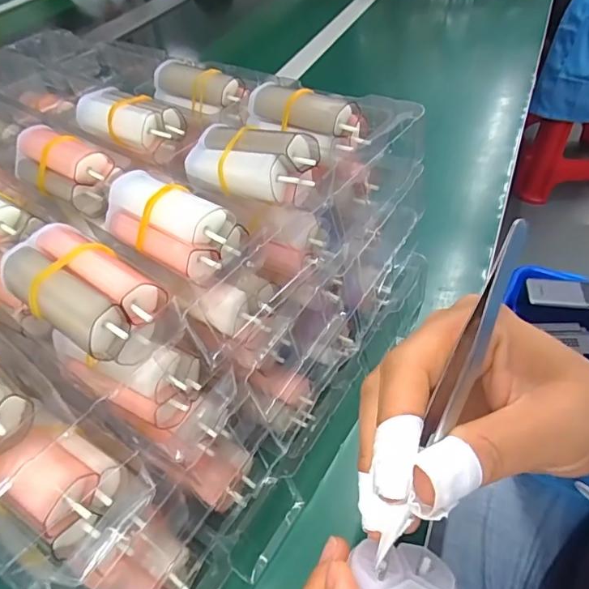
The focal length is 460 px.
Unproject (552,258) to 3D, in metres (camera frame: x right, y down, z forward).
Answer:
(0.801, -0.113, 1.423)

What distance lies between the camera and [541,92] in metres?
1.282

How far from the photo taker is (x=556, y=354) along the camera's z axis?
0.165 meters

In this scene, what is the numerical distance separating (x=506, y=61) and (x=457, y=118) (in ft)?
0.596

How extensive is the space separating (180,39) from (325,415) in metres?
2.125

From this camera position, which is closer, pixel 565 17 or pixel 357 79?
pixel 357 79

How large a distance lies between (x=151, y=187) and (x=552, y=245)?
1.488m

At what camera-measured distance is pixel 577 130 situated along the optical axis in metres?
1.630

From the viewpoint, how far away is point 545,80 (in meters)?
1.270

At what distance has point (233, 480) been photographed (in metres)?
0.232

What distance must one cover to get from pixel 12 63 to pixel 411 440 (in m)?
0.457

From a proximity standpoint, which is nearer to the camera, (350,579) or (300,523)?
(350,579)

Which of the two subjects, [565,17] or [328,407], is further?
[565,17]

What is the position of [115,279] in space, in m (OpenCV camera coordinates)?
(-0.068, -0.006, 0.174)

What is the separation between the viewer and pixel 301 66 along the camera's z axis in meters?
1.008

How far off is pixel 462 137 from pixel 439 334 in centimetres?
113.1

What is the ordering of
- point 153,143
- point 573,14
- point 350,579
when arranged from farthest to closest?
point 573,14 > point 153,143 > point 350,579

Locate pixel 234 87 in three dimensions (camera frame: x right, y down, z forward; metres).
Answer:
(-0.038, -0.131, 0.291)

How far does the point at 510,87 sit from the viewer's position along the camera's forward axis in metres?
0.942

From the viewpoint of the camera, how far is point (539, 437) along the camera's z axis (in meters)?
0.147

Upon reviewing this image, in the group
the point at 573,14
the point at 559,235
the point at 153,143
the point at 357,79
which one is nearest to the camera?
the point at 153,143

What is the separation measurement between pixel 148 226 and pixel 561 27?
1467 millimetres

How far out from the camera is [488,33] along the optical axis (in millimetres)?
837
